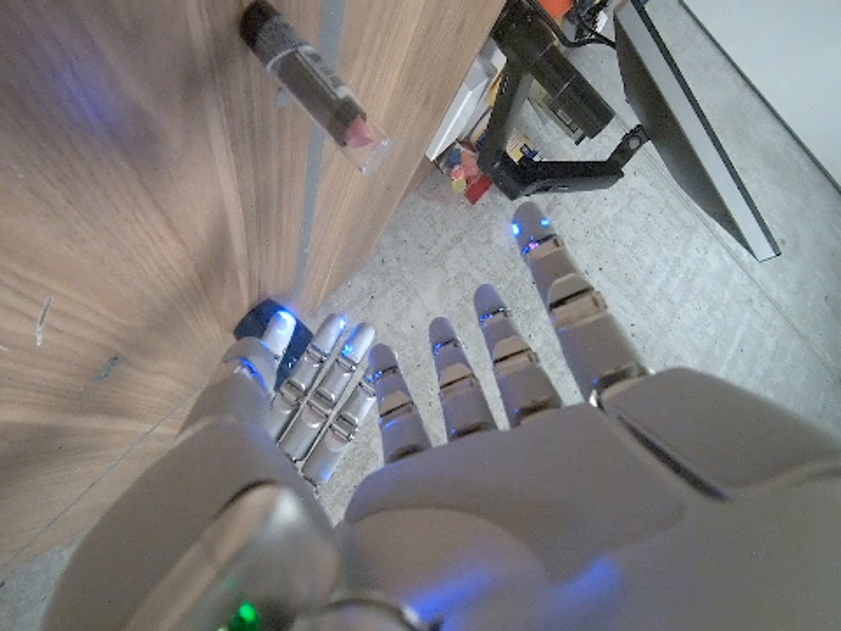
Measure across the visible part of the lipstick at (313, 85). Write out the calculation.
True span ≈ 2.1 cm
Edge pixels: (296, 101), (334, 66)
Span in the image = √((334 − 296)² + (101 − 66)²) = 52 px
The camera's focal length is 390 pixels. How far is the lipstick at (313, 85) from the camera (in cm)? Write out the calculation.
Distance = focal length × true span / span in the image = 390 × 2.1 / 52 = 15.8 cm
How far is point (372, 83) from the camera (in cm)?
27.4
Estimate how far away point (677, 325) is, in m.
1.18
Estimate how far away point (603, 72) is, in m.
1.29
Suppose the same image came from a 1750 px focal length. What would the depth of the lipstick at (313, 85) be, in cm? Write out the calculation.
Distance = focal length × true span / span in the image = 1750 × 2.1 / 52 = 70.7 cm
